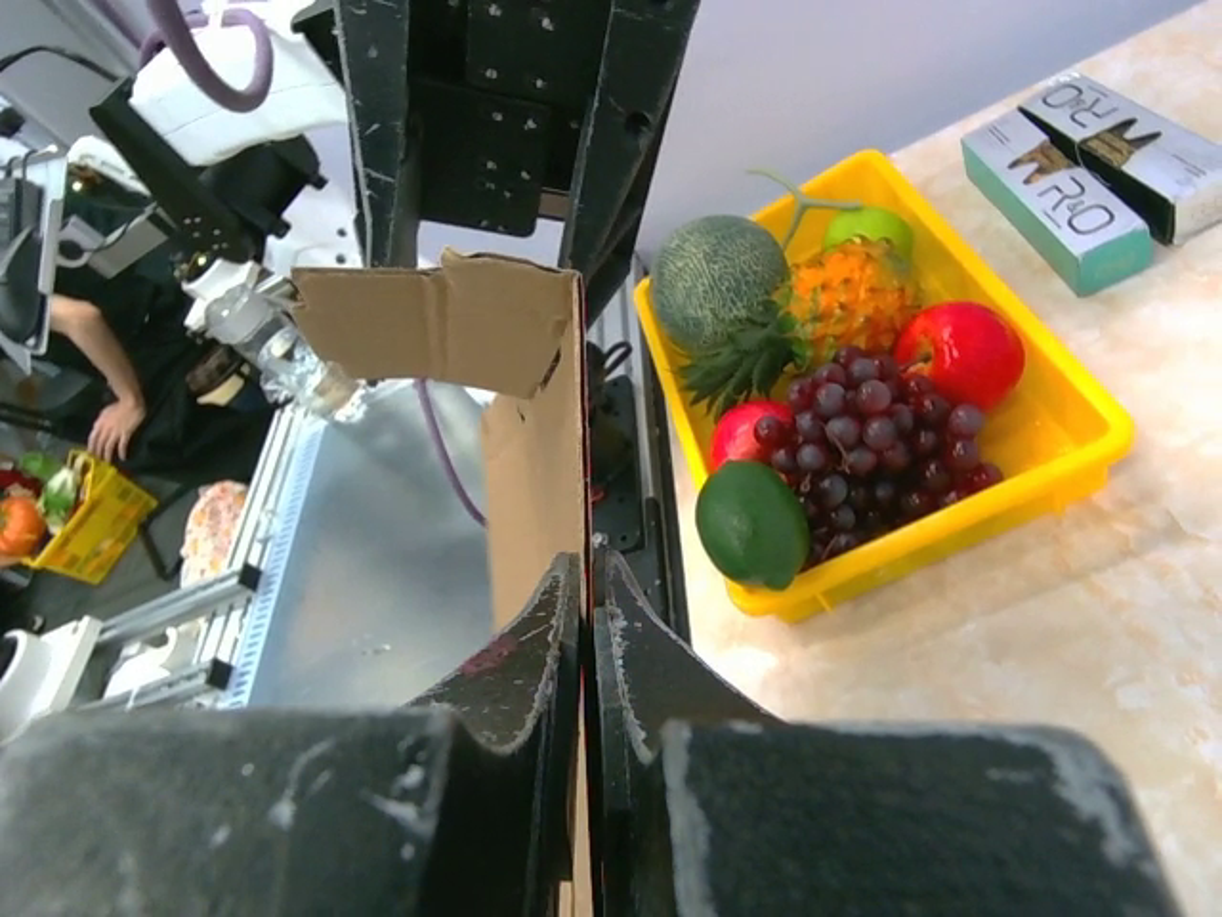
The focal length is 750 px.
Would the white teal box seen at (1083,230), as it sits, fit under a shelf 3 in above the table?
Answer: Yep.
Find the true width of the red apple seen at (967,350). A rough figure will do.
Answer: 3 in.
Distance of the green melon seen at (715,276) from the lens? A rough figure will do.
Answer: 23 in.
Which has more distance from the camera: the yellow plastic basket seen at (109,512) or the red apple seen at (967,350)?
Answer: The yellow plastic basket.
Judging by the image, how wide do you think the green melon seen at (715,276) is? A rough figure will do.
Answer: 4 in.
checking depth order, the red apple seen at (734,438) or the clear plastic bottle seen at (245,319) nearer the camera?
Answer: The red apple.
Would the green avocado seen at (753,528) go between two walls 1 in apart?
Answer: Nope.
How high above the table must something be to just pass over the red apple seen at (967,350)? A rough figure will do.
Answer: 3 in.
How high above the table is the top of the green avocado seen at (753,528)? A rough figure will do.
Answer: 5 in.
